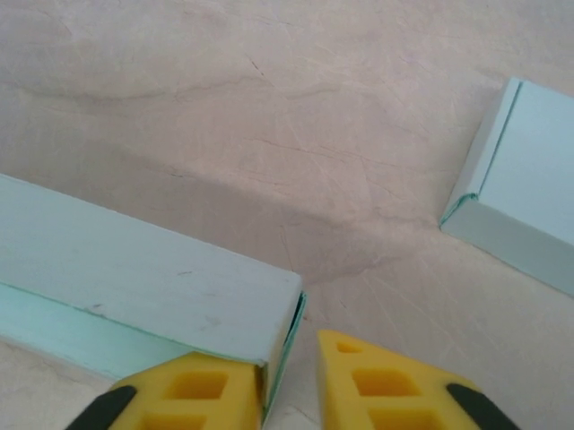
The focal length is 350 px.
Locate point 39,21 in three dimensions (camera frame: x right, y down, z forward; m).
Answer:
(-0.212, -0.170, 0.304)

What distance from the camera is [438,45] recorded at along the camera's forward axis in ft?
0.97

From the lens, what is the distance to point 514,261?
20.9 centimetres

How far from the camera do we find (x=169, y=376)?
0.221 ft

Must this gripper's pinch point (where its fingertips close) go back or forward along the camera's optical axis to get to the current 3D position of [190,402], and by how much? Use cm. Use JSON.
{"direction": "back", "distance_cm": 3.4}

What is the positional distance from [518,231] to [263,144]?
165 mm

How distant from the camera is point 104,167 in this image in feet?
0.79

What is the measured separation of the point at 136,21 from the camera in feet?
1.00

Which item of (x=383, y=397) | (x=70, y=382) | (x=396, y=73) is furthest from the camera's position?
(x=396, y=73)

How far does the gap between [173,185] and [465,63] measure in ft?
0.83

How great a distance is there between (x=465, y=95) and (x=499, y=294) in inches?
6.15

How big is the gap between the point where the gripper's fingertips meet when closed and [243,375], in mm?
27

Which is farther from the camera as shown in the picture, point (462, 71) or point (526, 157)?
point (462, 71)

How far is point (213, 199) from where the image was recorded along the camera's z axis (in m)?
0.23

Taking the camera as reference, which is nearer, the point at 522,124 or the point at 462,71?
the point at 522,124

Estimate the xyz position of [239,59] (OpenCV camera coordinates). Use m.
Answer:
(-0.036, -0.128, 0.286)

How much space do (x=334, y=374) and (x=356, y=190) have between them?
17.9cm

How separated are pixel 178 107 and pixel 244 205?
0.322ft

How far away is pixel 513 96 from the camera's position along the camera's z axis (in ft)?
0.72

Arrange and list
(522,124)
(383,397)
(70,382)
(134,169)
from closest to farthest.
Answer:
1. (383,397)
2. (70,382)
3. (522,124)
4. (134,169)

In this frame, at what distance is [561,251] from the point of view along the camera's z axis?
18.3 cm

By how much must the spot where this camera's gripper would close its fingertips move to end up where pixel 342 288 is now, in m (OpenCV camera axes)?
(0.033, 0.007, 0.114)

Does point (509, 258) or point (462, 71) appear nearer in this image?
point (509, 258)

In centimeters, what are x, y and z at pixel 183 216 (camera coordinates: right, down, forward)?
(-6.4, 0.0, 22.5)

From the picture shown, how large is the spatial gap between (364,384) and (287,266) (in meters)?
0.14

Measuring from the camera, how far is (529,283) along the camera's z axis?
209 millimetres

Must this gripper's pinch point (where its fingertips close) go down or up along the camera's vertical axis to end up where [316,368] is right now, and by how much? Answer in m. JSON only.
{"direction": "down", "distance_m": 0.047}
